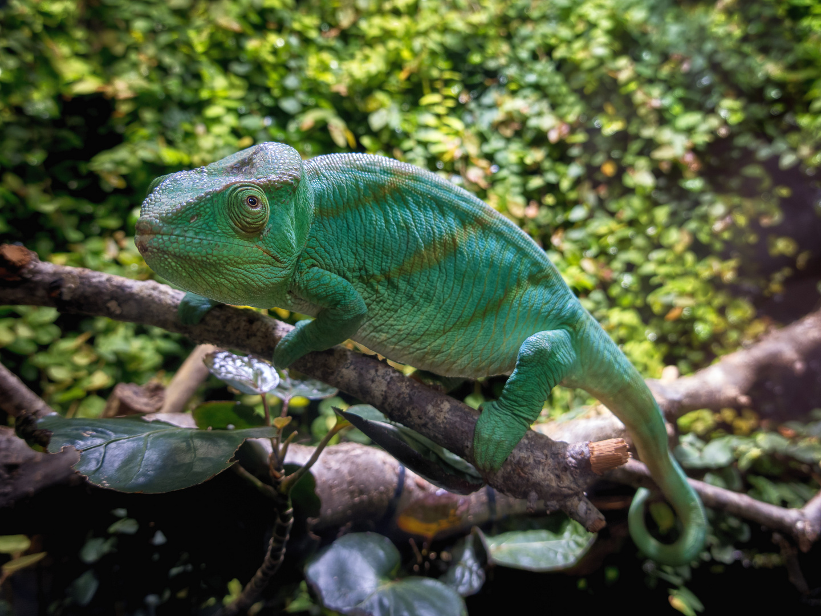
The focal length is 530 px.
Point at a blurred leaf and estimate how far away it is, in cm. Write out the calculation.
Position in the image: (146, 451)
Endpoints: (49, 446), (272, 434)
Size in pixels = sqrt((272 - 49)**2 + (446 - 434)**2) = 223 px
True size ~ 10.3 cm
Depth = focal length * true size / size in pixels = 530 * 10.3 / 223 = 24.5 cm
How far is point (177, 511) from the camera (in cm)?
32.9
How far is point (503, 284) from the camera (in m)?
0.312
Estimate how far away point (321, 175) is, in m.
0.292
